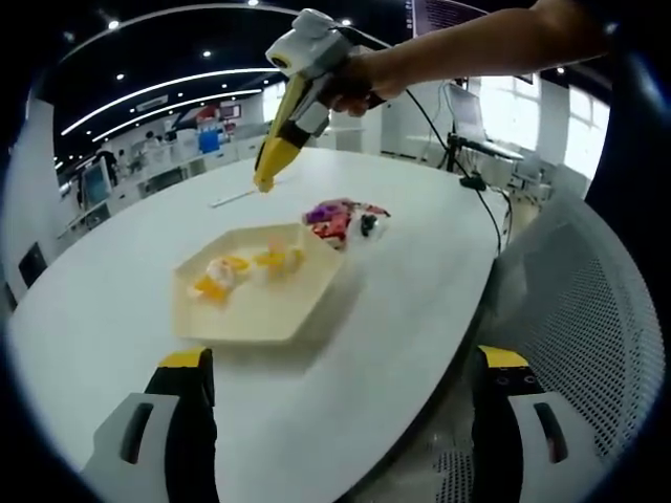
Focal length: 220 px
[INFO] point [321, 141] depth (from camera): 288.8cm.
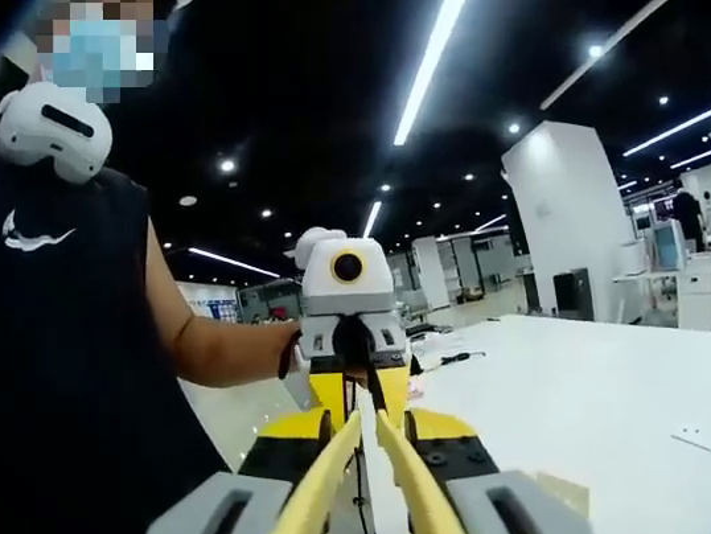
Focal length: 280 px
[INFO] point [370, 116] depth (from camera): 253.6cm.
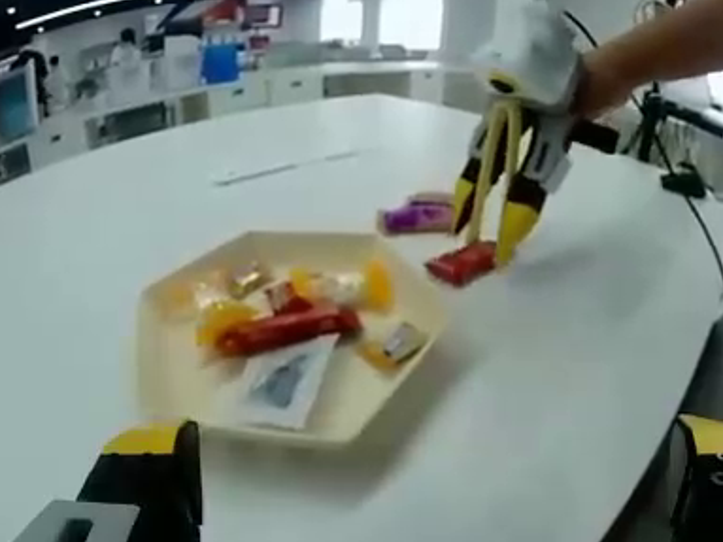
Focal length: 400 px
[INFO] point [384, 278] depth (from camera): 30.0cm.
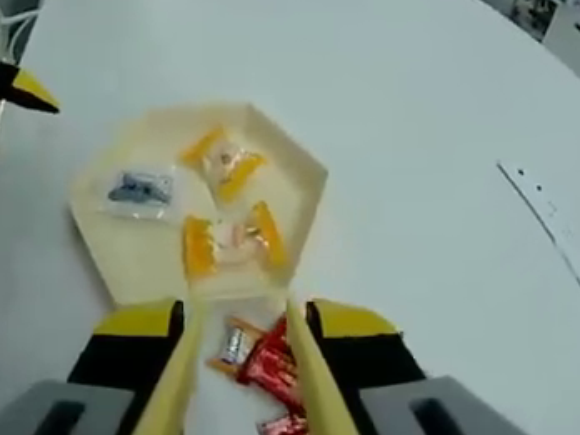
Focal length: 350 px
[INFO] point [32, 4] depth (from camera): 94.1cm.
